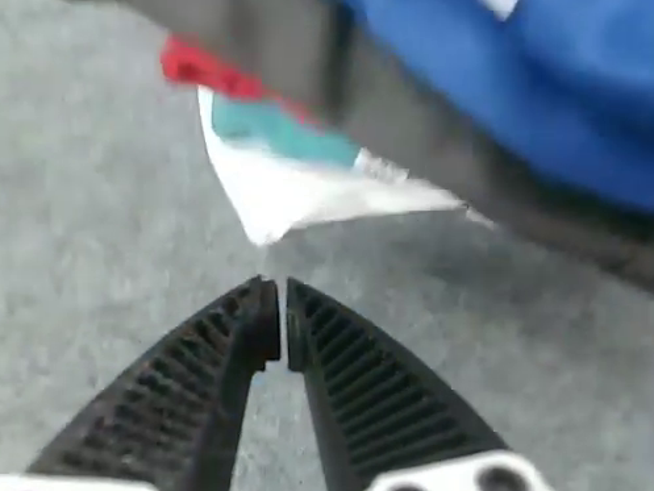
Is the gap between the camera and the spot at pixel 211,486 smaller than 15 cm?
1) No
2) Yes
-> 2)
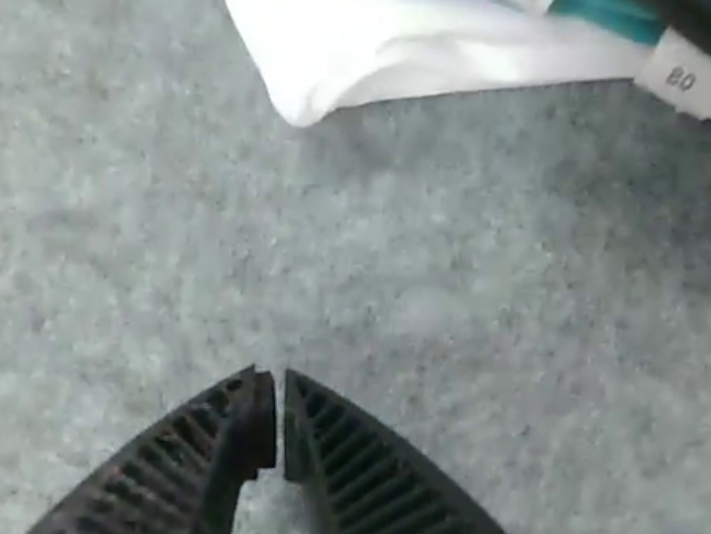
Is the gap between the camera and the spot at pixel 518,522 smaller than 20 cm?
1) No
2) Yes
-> 2)
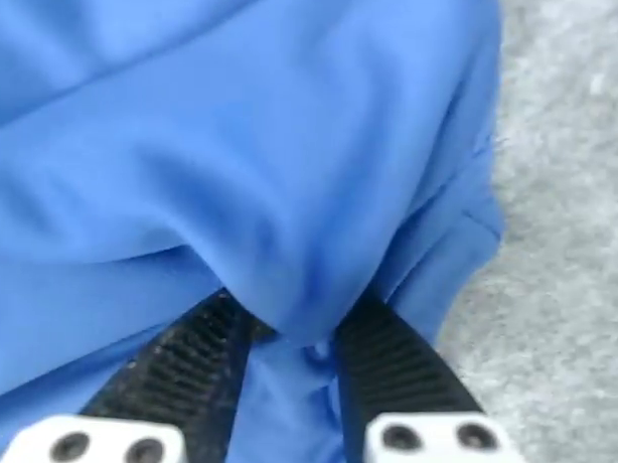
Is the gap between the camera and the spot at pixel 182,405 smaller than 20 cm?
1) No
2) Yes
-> 2)
